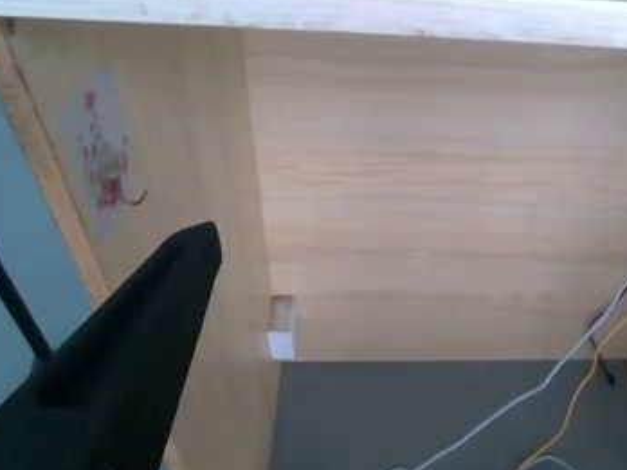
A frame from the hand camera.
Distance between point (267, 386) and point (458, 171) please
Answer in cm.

48.9

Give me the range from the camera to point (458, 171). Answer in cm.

90.5

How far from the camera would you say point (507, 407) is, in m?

1.151

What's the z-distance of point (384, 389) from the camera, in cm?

119.5

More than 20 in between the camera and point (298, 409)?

Yes

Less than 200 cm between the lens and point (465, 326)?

Yes

